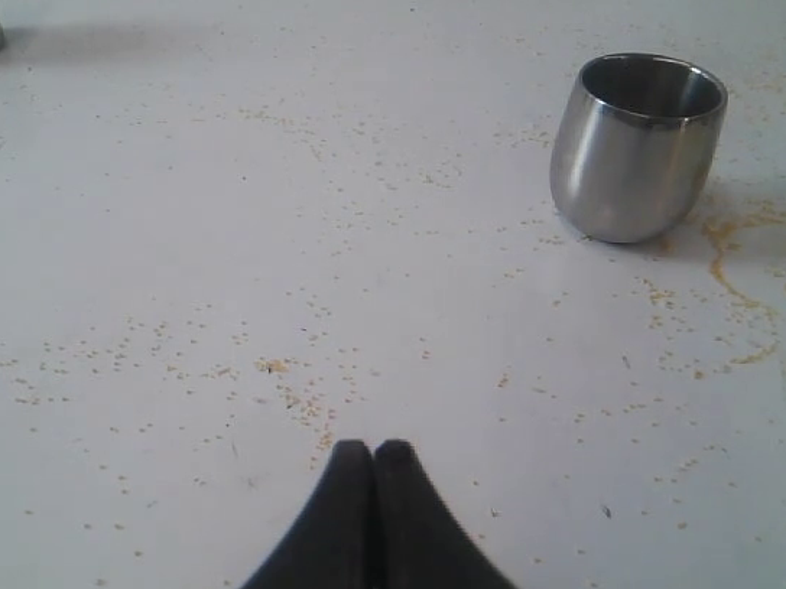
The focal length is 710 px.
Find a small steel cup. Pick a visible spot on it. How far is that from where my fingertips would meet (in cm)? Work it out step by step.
Where the fingertips would meet: at (371, 492), depth ~ 12.0 cm
Small steel cup: at (636, 147), depth ~ 32.5 cm
Ahead = object depth - fingertip depth = 32.5 - 12.0 = 20.5 cm
Right of the fingertips ~ 12.3 cm
Down from the fingertips ~ -10.2 cm
Straight-line distance = sqrt(ahead**2 + right**2 + down**2) = sqrt(20.5**2 + 12.3**2 + (-10.2)**2) = 26.0 cm
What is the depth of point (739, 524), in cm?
24.6
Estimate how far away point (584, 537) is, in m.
0.241
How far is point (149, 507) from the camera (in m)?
0.250
